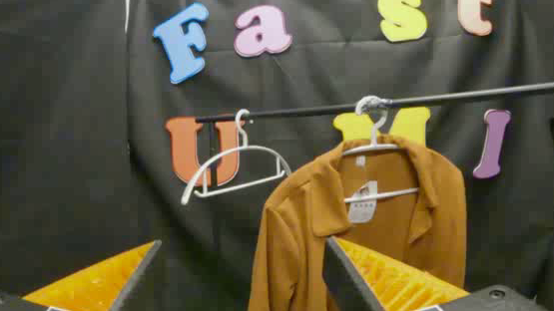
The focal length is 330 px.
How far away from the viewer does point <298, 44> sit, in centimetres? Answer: Approximately 105.3cm.
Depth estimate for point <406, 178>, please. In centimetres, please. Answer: About 50.6cm.
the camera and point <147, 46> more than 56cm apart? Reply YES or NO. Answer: YES
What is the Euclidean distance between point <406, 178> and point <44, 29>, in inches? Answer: About 44.7in apart.
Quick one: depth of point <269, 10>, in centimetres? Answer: Around 107.3cm.
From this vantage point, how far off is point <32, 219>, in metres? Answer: 0.759m from the camera.
